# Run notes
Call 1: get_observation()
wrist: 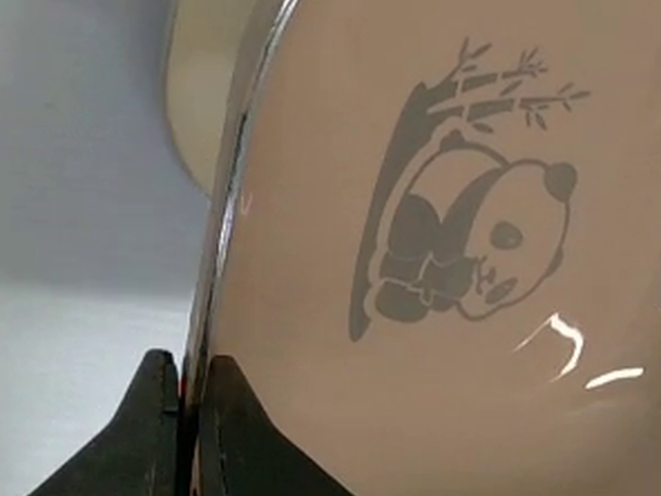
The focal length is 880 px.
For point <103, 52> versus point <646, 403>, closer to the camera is point <646, 403>.
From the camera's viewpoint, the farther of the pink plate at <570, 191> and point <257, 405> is the pink plate at <570, 191>.
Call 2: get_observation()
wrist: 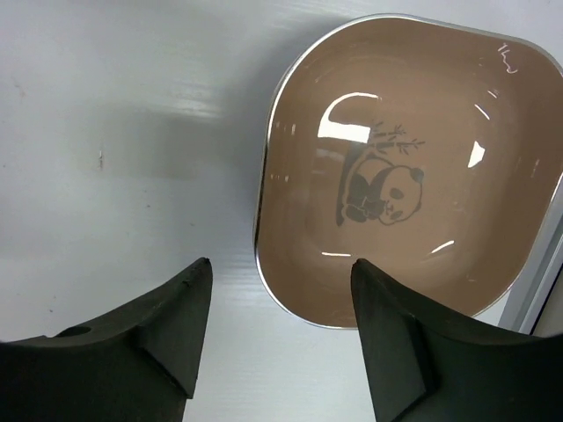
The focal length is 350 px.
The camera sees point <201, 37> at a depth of 6 in.
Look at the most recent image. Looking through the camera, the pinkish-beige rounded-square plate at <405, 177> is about 8 in away.
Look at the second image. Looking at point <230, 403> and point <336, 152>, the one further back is point <230, 403>.
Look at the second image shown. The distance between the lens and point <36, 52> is 6 in.
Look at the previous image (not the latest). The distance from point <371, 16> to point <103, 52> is 6 in.
